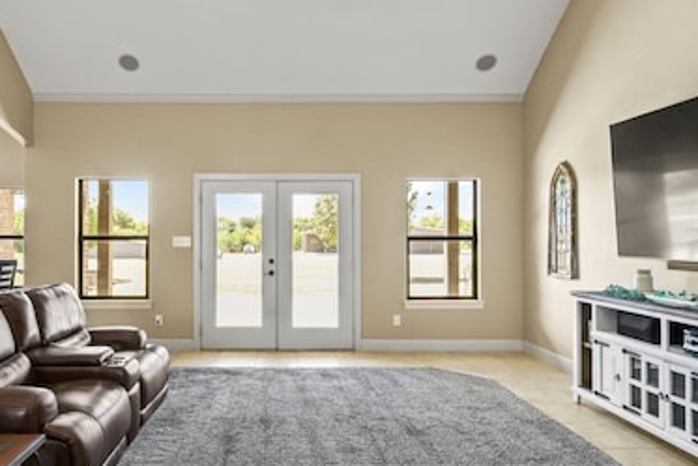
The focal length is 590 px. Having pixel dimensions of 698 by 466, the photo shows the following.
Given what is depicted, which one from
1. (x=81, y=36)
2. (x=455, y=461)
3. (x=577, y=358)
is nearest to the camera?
(x=455, y=461)

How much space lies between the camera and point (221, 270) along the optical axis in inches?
268

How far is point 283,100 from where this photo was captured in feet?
22.5

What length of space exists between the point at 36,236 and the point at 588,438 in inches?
234

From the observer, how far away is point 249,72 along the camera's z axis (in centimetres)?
654

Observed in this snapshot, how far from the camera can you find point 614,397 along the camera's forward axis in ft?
14.6

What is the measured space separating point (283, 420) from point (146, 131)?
4030 mm

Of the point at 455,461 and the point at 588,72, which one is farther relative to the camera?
the point at 588,72

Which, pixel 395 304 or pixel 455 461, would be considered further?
pixel 395 304

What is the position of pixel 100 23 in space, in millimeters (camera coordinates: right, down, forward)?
(-2603, -2191, 5855)

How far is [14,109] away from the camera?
6.05 metres

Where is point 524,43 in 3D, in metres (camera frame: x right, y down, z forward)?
(1.84, -2.01, 6.52)

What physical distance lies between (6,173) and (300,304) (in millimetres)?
4807

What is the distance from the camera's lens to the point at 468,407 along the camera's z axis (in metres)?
4.75

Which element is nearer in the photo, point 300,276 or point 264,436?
point 264,436

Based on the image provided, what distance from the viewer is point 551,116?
6472mm

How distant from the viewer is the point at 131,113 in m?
6.68

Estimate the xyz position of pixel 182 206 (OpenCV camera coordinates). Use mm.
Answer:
(-1975, -309, 6731)

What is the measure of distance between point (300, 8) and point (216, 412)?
4.00 meters

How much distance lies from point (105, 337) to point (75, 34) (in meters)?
3.46

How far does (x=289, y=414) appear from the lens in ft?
14.4

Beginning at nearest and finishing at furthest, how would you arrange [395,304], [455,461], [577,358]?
[455,461], [577,358], [395,304]

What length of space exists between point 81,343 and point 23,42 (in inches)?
145
